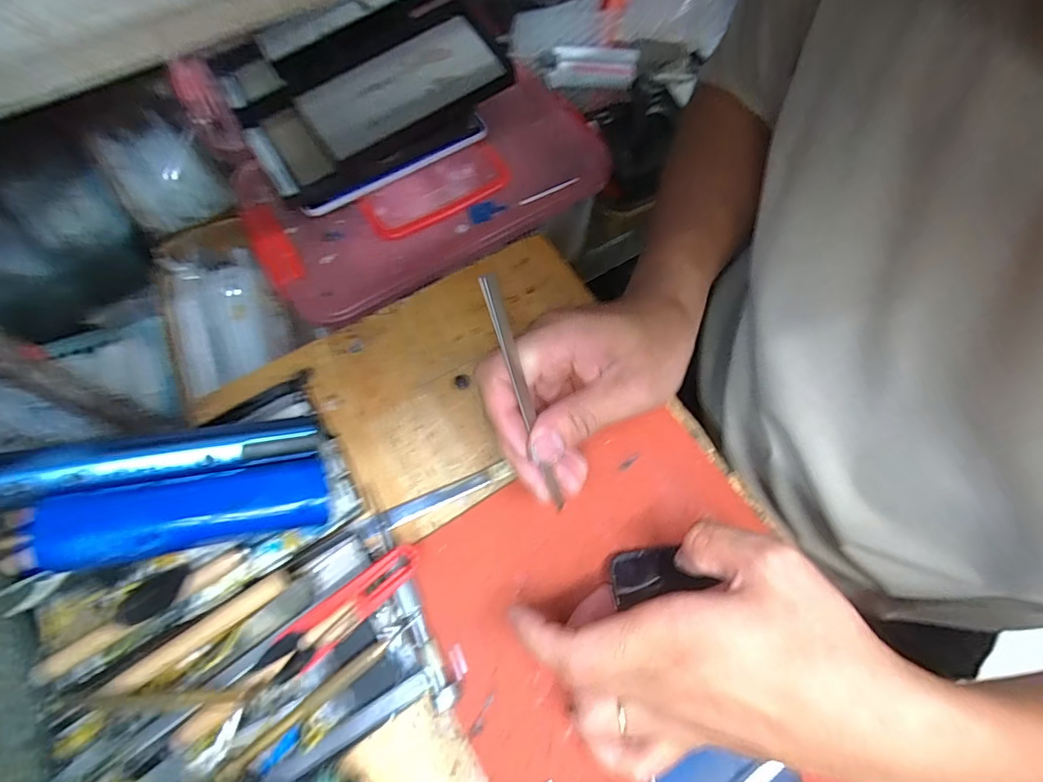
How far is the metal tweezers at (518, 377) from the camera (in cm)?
24.4
